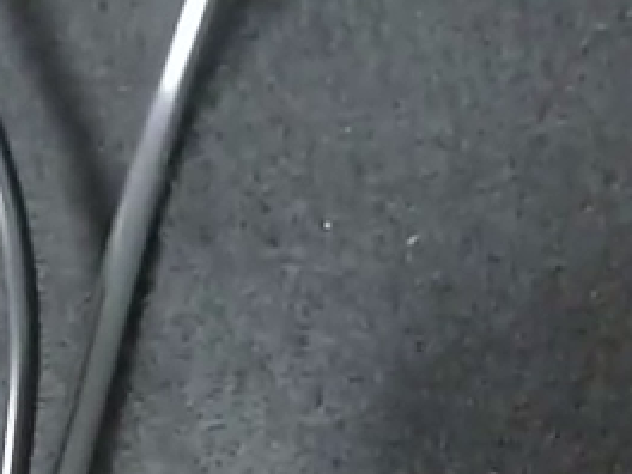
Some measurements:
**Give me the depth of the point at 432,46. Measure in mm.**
About 146 mm.

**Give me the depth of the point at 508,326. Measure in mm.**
About 140 mm.

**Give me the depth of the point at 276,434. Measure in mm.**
About 149 mm.

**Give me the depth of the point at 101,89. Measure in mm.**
About 159 mm.

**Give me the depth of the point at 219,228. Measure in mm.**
About 153 mm.

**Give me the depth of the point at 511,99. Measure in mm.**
About 142 mm.

